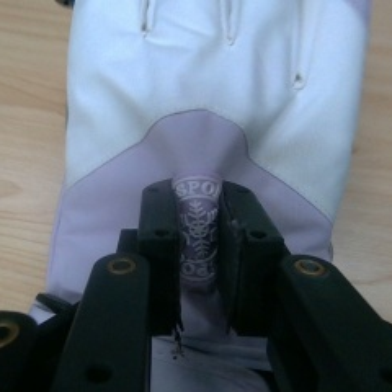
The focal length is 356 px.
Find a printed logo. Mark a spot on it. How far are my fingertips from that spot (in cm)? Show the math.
Where the fingertips would meet: at (187, 216), depth ≈ 11.2 cm
Printed logo: at (198, 237), depth ≈ 9.3 cm
Forward = object depth − fingertip depth = 9.3 − 11.2 = -1.9 cm
Right of the fingertips ≈ 0.1 cm
Down from the fingertips ≈ 0.4 cm
Straight-line distance = √(forward² + right² + down²) = √((-1.9)² + 0.1² + 0.4²) = 1.9 cm
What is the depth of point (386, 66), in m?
0.208
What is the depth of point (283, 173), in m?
0.101
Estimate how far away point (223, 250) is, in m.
0.086
